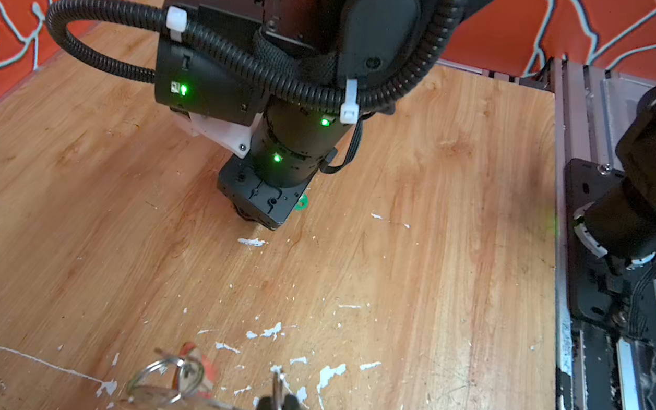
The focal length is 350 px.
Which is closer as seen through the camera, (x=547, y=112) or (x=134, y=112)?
(x=134, y=112)

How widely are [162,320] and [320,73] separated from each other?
25.3cm

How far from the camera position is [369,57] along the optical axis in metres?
0.170

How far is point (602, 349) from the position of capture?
1.168ft

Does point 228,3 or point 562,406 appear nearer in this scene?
point 228,3

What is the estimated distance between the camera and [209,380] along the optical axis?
284mm

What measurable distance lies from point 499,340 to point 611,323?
0.108m

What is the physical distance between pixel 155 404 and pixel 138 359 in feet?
0.132

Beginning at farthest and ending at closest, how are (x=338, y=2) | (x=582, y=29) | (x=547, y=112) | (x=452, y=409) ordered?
(x=582, y=29) → (x=547, y=112) → (x=452, y=409) → (x=338, y=2)

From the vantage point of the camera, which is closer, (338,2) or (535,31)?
(338,2)

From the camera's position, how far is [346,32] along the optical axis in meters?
0.164

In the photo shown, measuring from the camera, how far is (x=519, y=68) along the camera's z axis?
2.074ft

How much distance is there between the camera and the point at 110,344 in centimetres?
28.7

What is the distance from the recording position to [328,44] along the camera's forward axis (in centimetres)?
19.1

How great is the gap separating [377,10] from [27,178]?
17.18 inches

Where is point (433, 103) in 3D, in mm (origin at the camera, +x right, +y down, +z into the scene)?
(141, -131, 520)

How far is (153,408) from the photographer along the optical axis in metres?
0.266

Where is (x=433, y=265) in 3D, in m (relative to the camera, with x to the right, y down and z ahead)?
(0.104, 0.058, 0.377)

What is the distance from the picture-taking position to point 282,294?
0.336 m

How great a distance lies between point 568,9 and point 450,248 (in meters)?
0.403

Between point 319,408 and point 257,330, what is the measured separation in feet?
0.261

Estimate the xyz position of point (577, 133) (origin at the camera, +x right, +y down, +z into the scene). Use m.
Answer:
(0.318, -0.085, 0.516)

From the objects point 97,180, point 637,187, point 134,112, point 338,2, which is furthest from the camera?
point 134,112
